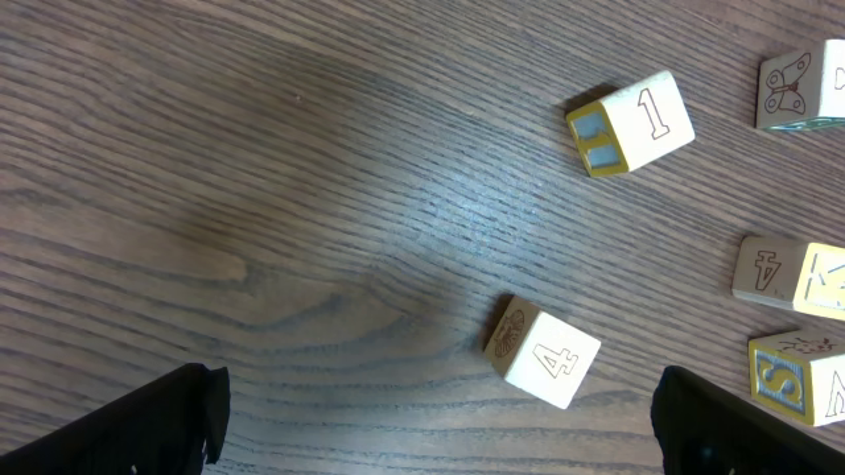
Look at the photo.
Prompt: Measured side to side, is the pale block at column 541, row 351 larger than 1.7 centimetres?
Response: Yes.

